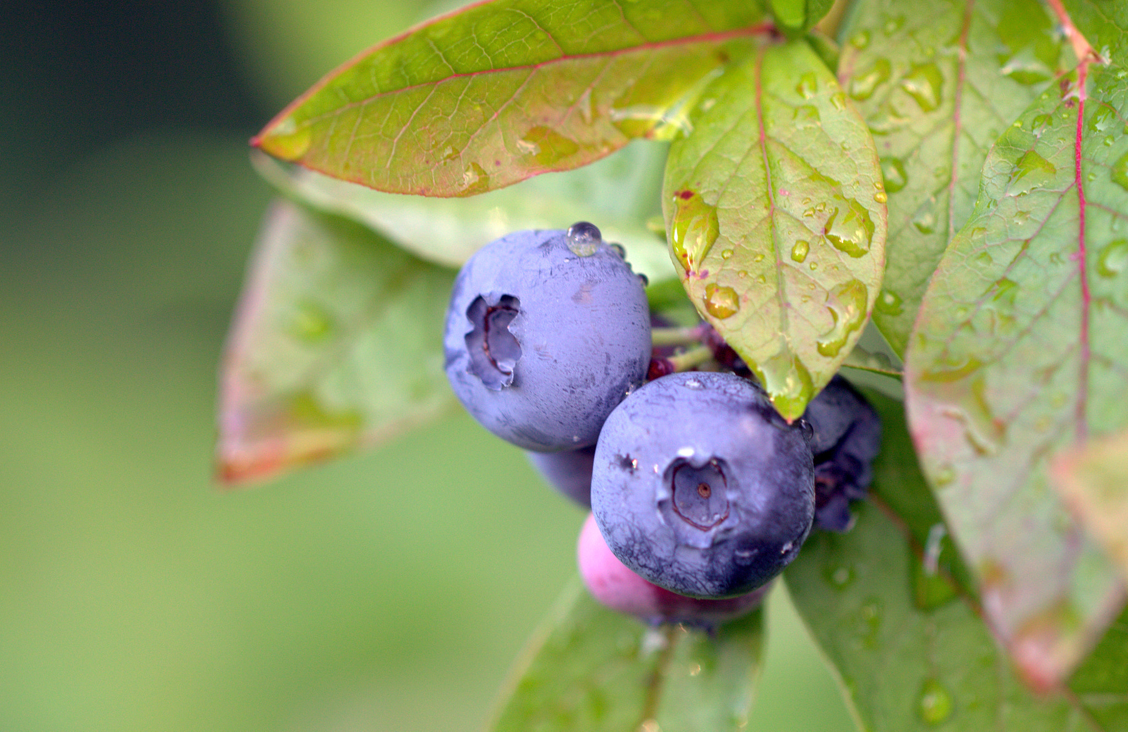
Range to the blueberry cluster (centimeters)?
Approximately 7.0 centimetres

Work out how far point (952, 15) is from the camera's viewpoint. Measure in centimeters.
Approximately 7.6 centimetres

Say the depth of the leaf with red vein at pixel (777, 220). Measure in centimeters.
Approximately 6.7 centimetres

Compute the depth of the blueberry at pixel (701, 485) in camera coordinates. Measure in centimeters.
Approximately 7.1 centimetres

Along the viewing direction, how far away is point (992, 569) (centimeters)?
Approximately 5.3 centimetres

